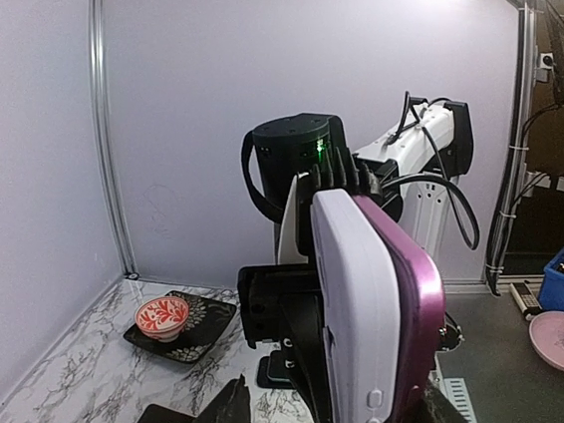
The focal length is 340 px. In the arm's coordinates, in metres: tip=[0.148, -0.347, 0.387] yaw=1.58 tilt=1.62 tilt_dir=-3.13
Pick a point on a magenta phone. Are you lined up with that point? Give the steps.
Magenta phone: pixel (422, 300)
Spot straight below the gripper: (328, 395)
Error right in the image ~ 0.020 m
Error up in the image ~ -0.007 m, after correcting for the viewing angle (in raw pixels, the point is above the landing spot)
Image right, in the arm's axes = (cos(yaw), sin(yaw)) = (cos(1.58), sin(1.58)) = (-0.009, 1.000)
Image up, in the arm's axes = (-sin(yaw), cos(yaw)) = (-1.000, -0.009)
Move = error right * image right + error up * image up = 0.020 * (-0.009, 1.000) + (-0.007) * (-1.000, -0.009) = (0.007, 0.020) m
New position = tip + move = (0.148, -0.347) + (0.007, 0.020) = (0.155, -0.327) m
Distance to move = sqrt(0.007**2 + 0.020**2) = 0.021 m
Lined up (within 0.02 m)? 0.021 >= 0.02, so no
